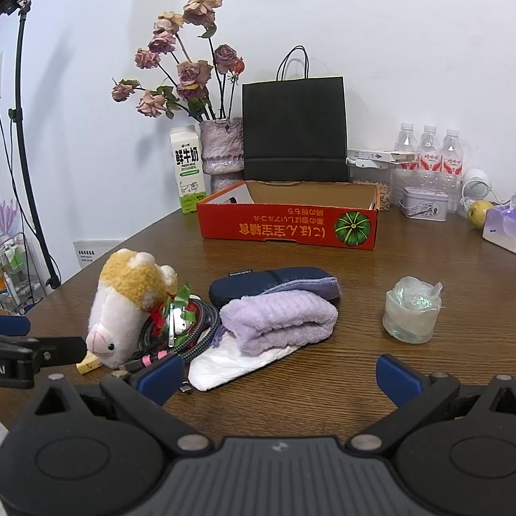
Which is larger in real life: the purple cloth at (x=294, y=318) or the black paper bag at (x=294, y=122)? -> the black paper bag
Camera-relative depth: does the white plush toy move closer or farther to get to the black paper bag at (x=294, y=122)? -> farther
Does moving the purple cloth at (x=294, y=318) to where the white bottle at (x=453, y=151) is mean moving it farther from the camera or closer to the camera? -> farther
The white bottle is where the purple cloth at (x=294, y=318) has to end up. Which way does it move, left or right? -> right
